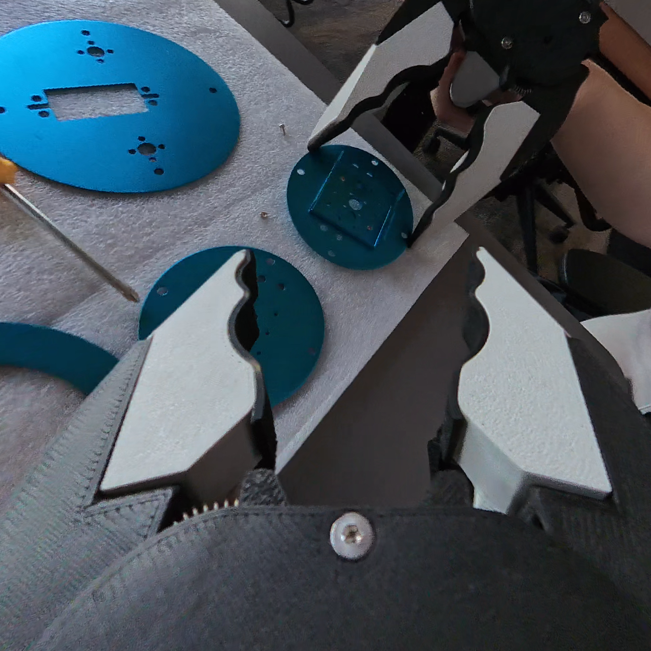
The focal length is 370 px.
Tell me the depth offset from pixel column 40, row 505 to pixel column 300, row 279.
Answer:
12.3 cm
Pixel column 212, row 317 and pixel column 214, row 110: which is further from the camera?
Answer:
pixel column 214, row 110
Checking: how far is pixel column 522, row 347 from pixel column 300, row 279?
Answer:
12.6 cm
For this image, is pixel column 522, row 347 less than 10 cm away from the camera? Reply YES or NO.
Answer:
YES
Camera distance of pixel column 463, row 87?
Answer:
20.2 cm
How much is the distance from pixel column 463, row 87 to pixel column 570, row 459?
Answer:
22.6 cm
What is the depth value of pixel column 570, row 459?
Answer:
6.2 cm
